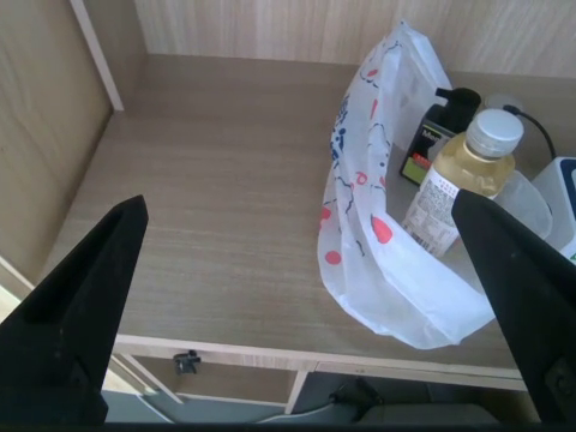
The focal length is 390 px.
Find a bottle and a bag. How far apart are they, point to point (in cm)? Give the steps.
Bottle: at (447, 119), depth ≈ 42.2 cm
Bag: at (401, 293), depth ≈ 38.7 cm
Gap across the image ≈ 19.2 cm
Depth gap = 42.2 − 38.7 = 3.5 cm
Total distance = √(gap across the image² + depth gap²) = √(19.2² + 3.5²) = 19.5 cm
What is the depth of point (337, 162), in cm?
44.6
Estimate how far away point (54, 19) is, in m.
0.438
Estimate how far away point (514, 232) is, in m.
0.097
